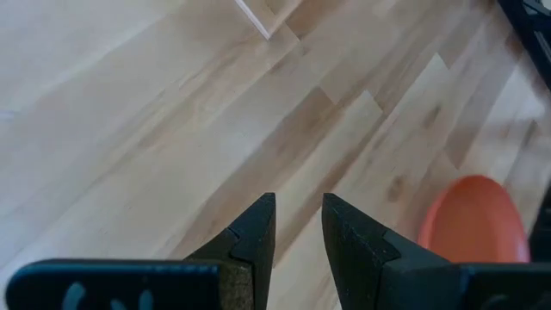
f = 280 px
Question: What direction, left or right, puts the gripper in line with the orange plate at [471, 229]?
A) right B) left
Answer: A

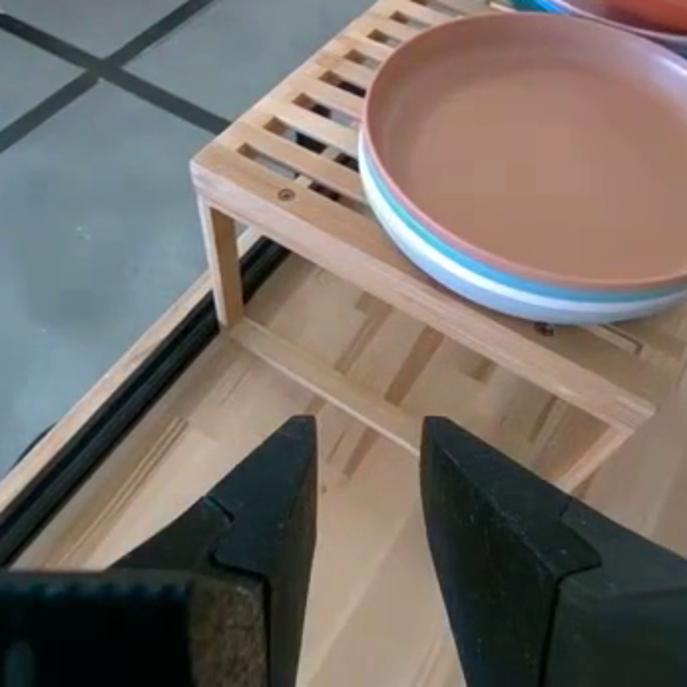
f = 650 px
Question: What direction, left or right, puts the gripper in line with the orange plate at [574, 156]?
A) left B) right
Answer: B

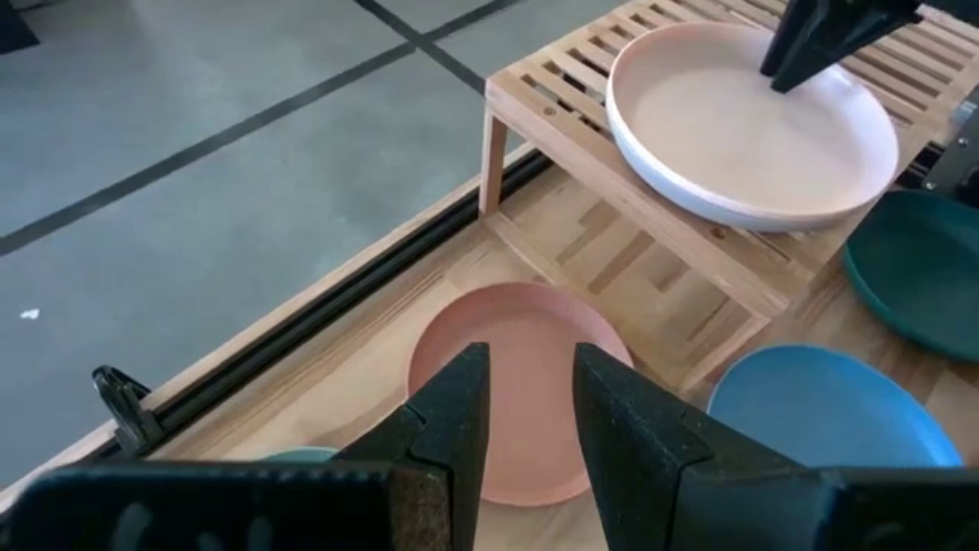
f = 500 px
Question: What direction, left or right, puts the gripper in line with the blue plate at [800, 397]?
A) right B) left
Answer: A

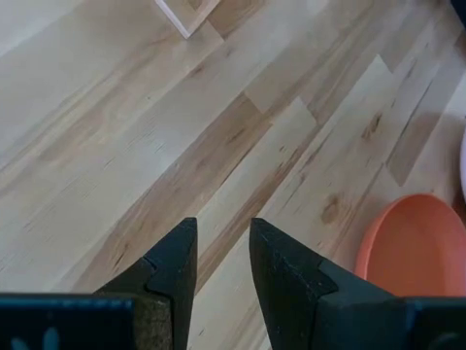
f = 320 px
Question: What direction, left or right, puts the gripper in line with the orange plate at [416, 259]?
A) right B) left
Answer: A

